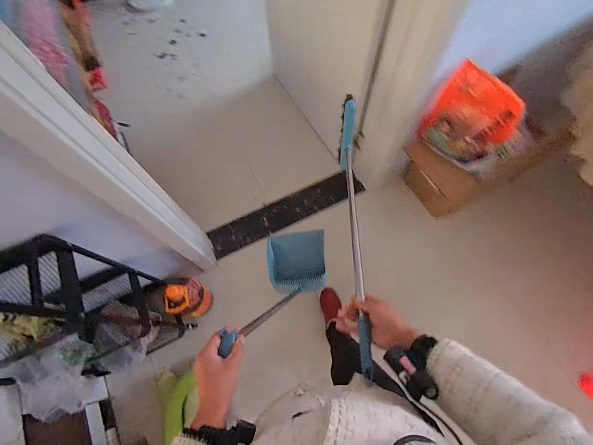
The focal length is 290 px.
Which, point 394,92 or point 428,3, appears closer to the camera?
point 428,3

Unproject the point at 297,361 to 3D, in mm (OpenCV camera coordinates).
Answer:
(3, 604, 1264)

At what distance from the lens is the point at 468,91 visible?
99.1 cm

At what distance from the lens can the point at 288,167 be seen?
5.343ft

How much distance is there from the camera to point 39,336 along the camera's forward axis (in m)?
0.698

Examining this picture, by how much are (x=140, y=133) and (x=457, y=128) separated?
1.675 meters

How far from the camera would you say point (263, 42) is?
1939 mm

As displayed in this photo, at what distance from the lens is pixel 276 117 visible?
5.529 ft

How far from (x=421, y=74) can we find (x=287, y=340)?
3.680 ft

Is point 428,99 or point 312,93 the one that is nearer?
point 428,99

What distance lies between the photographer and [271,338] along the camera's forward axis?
1248 millimetres

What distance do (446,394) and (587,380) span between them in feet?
4.721

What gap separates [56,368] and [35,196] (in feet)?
1.705

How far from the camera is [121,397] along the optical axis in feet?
3.799

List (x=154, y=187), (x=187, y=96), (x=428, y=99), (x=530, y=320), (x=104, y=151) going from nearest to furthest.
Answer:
1. (x=104, y=151)
2. (x=154, y=187)
3. (x=428, y=99)
4. (x=530, y=320)
5. (x=187, y=96)

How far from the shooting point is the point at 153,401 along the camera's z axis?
46.56 inches

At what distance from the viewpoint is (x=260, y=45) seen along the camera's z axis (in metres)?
1.940

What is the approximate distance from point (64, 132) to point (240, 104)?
1.239 m

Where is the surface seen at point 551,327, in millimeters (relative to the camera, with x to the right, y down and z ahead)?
(1144, 473, 1310)

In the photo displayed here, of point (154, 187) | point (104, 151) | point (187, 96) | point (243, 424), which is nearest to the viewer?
point (243, 424)

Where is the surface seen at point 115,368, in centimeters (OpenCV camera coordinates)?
(-70.2, 56.6, 113.3)

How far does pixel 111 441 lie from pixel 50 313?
77.9 cm

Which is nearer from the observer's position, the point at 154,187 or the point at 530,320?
the point at 154,187
